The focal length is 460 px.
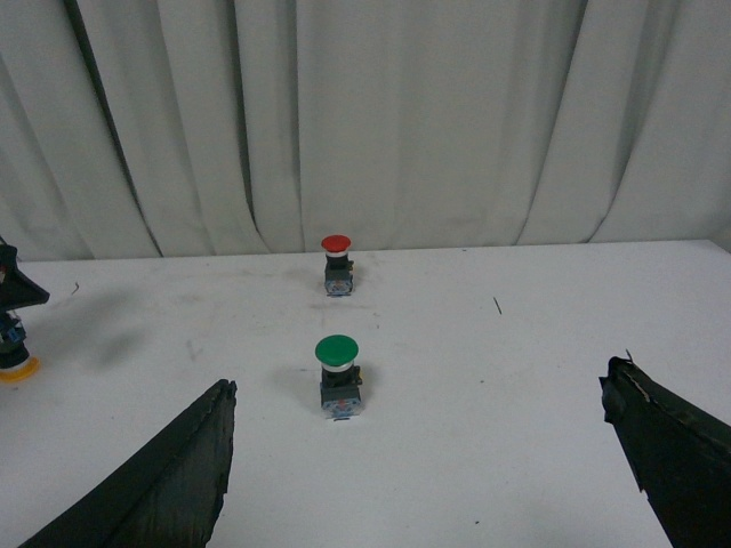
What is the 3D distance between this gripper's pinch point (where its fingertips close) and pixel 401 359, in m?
0.412

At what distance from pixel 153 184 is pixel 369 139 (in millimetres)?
313

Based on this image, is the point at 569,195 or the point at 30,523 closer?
the point at 30,523

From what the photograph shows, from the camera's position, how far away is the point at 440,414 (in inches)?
17.10

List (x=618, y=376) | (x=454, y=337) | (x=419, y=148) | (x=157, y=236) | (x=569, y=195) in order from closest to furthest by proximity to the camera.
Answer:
(x=618, y=376) → (x=454, y=337) → (x=419, y=148) → (x=569, y=195) → (x=157, y=236)

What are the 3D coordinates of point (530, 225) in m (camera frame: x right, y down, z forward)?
(0.252, -0.083, 0.698)

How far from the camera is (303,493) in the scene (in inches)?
14.54

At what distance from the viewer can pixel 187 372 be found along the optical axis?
1.635 ft

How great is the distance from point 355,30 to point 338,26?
0.020 m

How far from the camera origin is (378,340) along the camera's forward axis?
535 millimetres

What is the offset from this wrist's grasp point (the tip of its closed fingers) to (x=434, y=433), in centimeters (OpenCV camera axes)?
(5.5, 11.9, 31.6)

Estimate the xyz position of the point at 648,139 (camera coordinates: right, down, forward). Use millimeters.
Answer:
(380, -189, 607)

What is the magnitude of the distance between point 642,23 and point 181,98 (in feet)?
1.862

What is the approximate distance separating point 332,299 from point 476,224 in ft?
0.846

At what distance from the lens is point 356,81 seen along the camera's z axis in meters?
0.567

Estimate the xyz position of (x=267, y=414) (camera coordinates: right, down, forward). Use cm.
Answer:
(-9.6, 13.2, 44.1)

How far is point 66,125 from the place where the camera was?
1.939ft

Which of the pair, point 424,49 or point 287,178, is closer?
point 424,49

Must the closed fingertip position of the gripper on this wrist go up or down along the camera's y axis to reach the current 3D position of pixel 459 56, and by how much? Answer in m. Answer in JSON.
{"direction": "up", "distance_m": 0.294}

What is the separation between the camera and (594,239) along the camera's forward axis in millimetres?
720

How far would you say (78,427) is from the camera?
1.434 feet

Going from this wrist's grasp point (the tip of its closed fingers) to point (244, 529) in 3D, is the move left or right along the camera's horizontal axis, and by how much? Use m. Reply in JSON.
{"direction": "left", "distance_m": 0.101}

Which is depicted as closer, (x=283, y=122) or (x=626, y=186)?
(x=283, y=122)

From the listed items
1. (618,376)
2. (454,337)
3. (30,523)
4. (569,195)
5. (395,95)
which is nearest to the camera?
(618,376)

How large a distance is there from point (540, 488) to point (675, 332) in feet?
0.984

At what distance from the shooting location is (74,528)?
6.2 centimetres

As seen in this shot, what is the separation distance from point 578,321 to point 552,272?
0.384 ft
